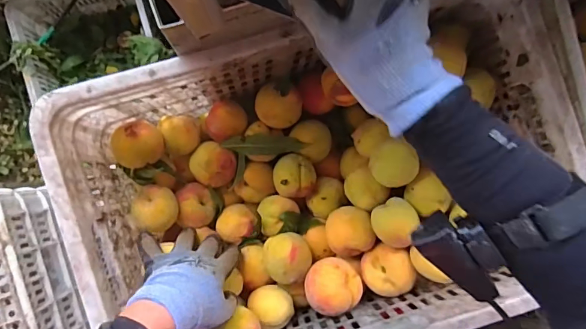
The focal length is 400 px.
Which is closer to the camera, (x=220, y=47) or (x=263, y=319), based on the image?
(x=220, y=47)

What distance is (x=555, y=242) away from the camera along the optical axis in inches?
10.13

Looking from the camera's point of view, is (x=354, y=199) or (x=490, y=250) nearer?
(x=490, y=250)

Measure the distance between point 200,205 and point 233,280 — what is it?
0.418ft

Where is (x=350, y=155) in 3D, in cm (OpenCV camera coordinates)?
(8.5, -1.4, 59.0)

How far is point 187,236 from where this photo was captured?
0.506 m

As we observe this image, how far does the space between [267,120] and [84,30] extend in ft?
3.416

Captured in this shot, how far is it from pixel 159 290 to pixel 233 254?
0.133 m

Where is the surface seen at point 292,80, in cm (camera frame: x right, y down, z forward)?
(-0.1, -12.0, 57.4)

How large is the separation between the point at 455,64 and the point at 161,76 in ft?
1.080

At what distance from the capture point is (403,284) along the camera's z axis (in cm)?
50.7

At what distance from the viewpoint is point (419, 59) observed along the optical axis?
26.3 centimetres

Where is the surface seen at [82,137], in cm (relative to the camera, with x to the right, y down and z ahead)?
(-24.5, -3.1, 47.0)

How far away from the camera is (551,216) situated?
25.4 cm

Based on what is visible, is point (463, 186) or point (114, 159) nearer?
point (463, 186)

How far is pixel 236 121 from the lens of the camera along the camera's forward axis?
581mm

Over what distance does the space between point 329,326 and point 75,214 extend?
12.49 inches

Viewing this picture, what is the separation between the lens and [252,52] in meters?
0.413

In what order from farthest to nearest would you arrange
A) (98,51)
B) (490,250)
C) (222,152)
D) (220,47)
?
(98,51) → (222,152) → (220,47) → (490,250)

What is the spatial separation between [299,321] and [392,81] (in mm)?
394

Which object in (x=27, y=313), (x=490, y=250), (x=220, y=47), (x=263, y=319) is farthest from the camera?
(x=27, y=313)

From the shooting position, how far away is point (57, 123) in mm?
416

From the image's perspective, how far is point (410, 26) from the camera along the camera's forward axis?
253 millimetres
